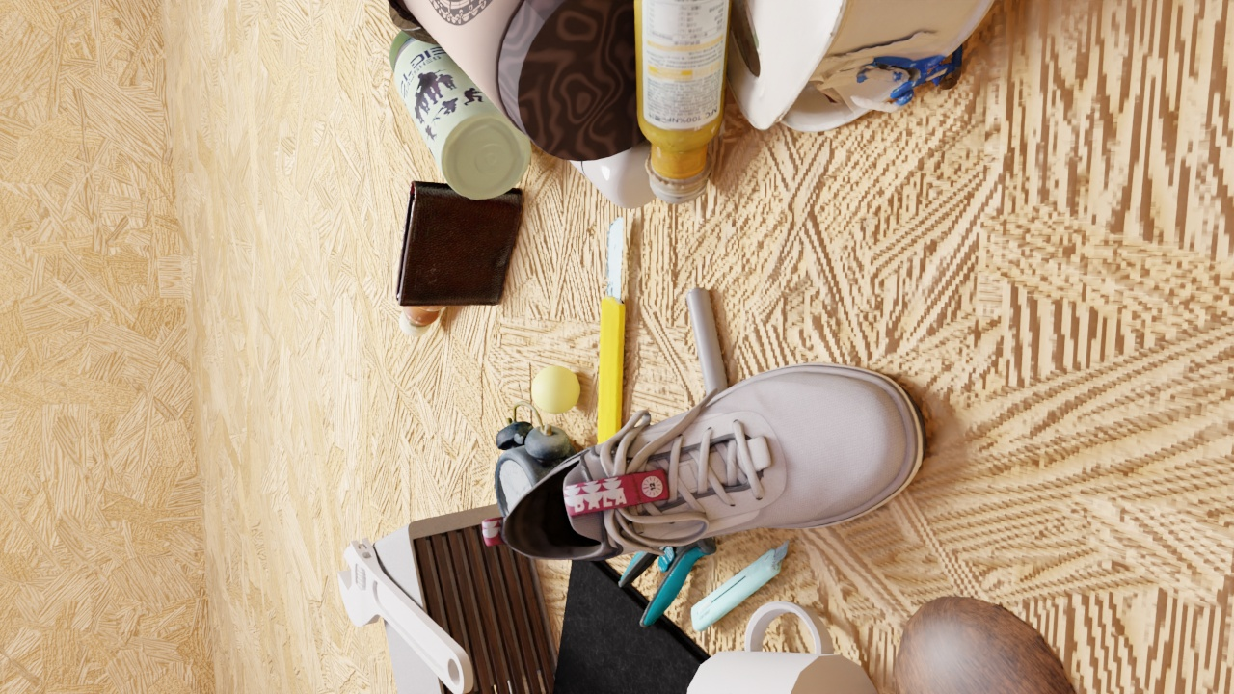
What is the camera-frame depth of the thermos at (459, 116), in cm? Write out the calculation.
Edge pixels: (390, 47), (519, 181)
True size across the line of sight ≈ 16.4 cm
Apparent size = √((519 − 390)² + (181 − 47)²) = 186 px
Focal length ≈ 880 px
Distance from the camera = focal length × true size ÷ apparent size = 880 × 16.4 ÷ 186 = 77.6 cm
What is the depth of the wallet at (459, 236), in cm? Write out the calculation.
Edge pixels: (402, 242), (515, 242)
True size across the line of sight ≈ 10.1 cm
Apparent size = 515 − 402 = 113 px
Distance from the camera = focal length × true size ÷ apparent size = 880 × 10.1 ÷ 113 = 78.7 cm
